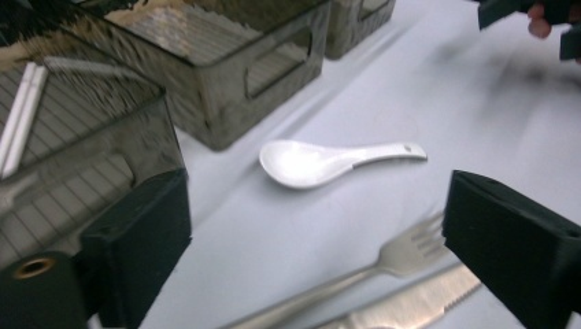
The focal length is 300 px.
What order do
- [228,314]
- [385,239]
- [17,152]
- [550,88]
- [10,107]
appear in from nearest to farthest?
[228,314] < [385,239] < [17,152] < [10,107] < [550,88]

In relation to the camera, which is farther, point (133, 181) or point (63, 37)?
point (63, 37)

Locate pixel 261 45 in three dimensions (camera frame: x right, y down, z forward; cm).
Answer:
(-2.0, -8.2, 20.4)

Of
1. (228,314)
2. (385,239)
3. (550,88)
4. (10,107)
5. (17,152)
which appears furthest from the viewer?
(550,88)

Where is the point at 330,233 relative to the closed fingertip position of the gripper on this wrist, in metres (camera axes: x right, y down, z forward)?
(0.017, 0.038, 0.082)

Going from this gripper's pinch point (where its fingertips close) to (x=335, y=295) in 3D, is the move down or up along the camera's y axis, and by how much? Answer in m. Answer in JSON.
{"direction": "down", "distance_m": 0.067}

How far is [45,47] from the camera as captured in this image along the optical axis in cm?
25.2

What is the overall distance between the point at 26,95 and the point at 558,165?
459 mm

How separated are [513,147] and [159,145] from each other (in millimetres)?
281

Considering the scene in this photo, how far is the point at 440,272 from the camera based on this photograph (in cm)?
18.2

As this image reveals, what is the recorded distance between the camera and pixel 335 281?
17.5 centimetres

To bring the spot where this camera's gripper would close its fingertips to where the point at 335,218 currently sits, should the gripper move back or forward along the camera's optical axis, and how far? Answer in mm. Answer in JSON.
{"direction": "forward", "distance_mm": 89}

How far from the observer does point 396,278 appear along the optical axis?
17.8 cm

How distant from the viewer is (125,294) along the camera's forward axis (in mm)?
63

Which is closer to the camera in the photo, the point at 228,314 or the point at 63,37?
the point at 228,314

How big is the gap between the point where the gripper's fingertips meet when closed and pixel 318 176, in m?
0.106

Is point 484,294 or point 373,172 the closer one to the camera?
point 484,294

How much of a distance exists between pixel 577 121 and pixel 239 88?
1.034 ft

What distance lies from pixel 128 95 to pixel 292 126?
4.99 inches

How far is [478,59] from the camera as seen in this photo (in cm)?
34.4

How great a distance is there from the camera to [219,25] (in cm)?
36.7

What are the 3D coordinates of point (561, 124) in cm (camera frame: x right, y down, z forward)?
(25.3, -3.8, 27.6)

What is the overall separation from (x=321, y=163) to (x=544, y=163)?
0.187m

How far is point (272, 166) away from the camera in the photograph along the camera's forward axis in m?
0.211

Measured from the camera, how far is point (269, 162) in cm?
21.1

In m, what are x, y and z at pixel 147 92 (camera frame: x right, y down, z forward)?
(-0.084, -0.042, 0.173)

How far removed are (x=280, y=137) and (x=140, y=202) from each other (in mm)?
181
